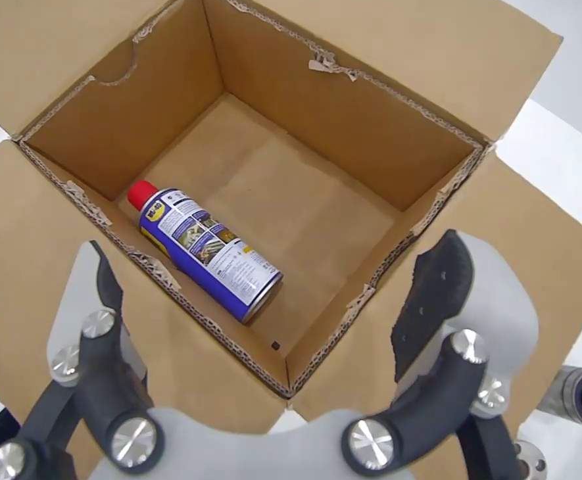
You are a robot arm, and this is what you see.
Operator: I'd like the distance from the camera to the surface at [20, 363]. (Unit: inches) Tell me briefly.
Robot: The camera is 7.2 inches from the surface at [20, 363].
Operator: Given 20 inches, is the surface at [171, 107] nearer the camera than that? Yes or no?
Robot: yes
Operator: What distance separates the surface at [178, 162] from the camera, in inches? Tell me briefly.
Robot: Roughly 15.6 inches from the viewpoint.
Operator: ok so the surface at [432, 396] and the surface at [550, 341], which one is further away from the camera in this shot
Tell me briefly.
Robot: The surface at [550, 341] is the farther one.
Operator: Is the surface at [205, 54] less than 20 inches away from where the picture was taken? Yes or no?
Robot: yes
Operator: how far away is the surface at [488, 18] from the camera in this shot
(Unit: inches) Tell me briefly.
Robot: 9.8 inches from the camera.
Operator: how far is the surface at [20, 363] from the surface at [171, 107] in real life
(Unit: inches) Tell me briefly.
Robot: My estimate is 11.7 inches.
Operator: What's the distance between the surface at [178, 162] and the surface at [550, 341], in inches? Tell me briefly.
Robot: Approximately 16.0 inches.
